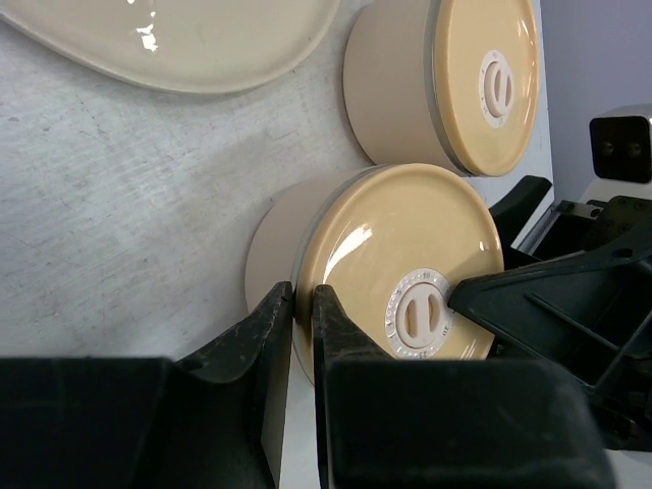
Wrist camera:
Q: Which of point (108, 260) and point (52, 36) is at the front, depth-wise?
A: Point (52, 36).
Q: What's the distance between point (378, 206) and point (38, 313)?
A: 134 mm.
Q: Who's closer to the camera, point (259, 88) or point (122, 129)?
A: Point (122, 129).
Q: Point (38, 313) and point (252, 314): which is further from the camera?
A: Point (38, 313).
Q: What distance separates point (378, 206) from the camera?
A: 161 mm.
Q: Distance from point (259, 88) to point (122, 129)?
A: 71 mm.
